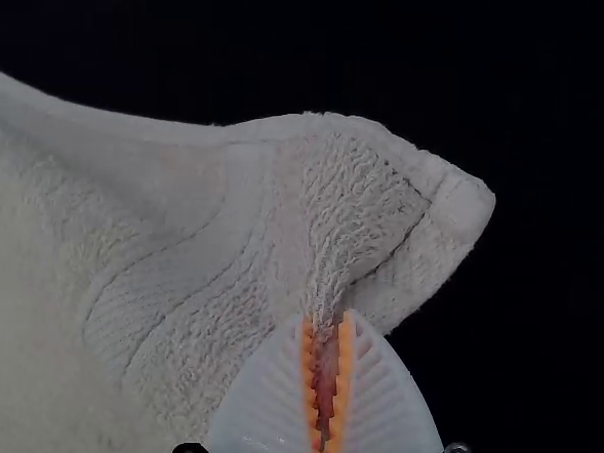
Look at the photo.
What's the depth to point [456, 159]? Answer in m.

Depth: 0.18 m.

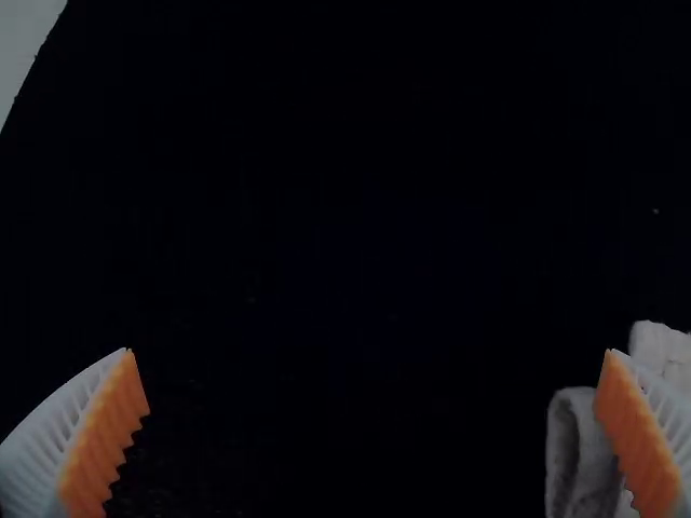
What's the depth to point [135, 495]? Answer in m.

Depth: 0.17 m.

